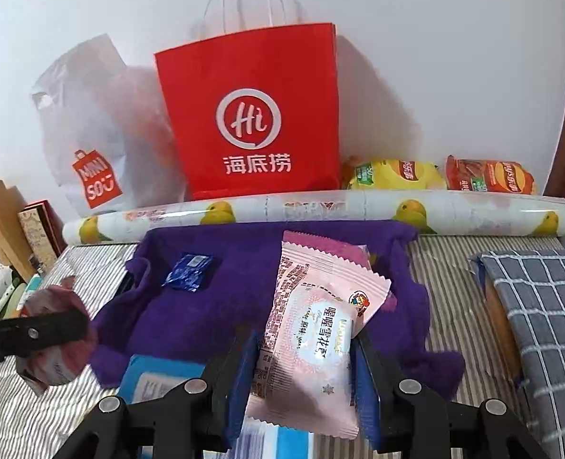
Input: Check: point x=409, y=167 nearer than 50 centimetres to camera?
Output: Yes
